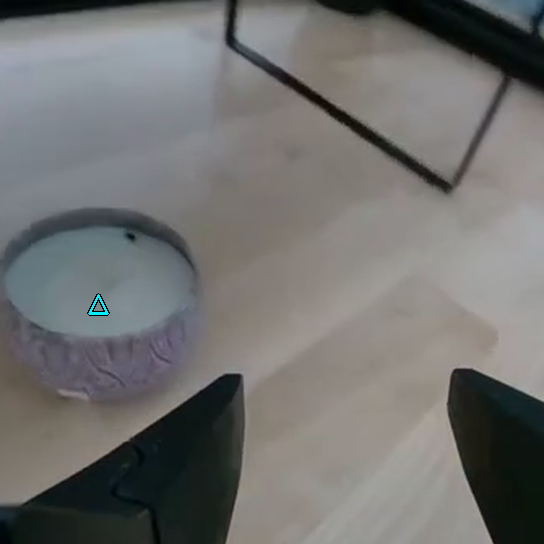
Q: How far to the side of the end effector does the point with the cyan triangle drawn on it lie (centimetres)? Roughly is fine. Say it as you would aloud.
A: Left seven centimetres.
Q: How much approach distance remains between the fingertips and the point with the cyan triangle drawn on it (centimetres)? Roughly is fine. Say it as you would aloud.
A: Five centimetres.
